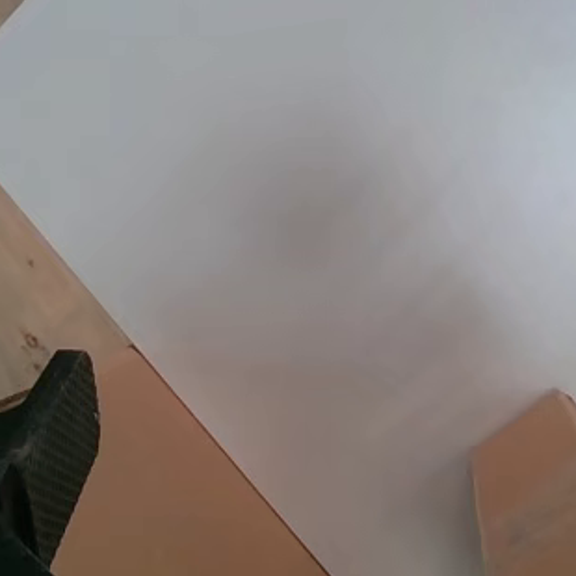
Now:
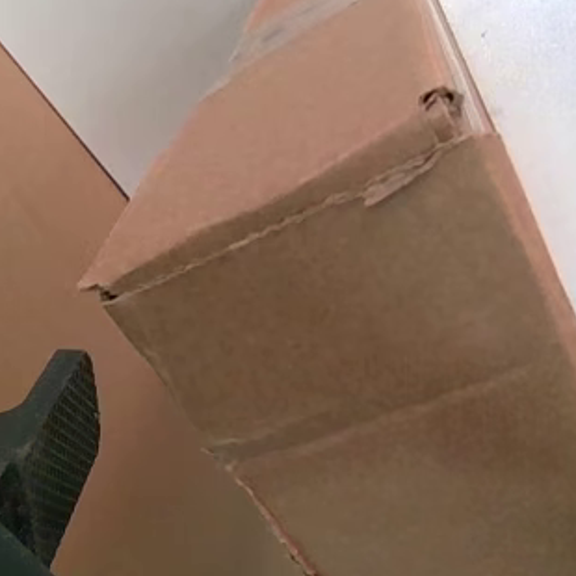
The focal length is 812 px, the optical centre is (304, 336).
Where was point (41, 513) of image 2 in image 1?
on the gripper
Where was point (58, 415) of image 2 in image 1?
on the gripper
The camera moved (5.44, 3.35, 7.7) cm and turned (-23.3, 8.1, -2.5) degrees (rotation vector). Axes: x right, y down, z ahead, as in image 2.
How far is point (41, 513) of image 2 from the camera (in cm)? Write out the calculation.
Same point in image 1: it moves with the camera, so can't triangulate
Depth ~ 12.7 cm
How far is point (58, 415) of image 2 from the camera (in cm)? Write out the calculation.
Same point in image 1: it moves with the camera, so can't triangulate
Depth ~ 13.8 cm
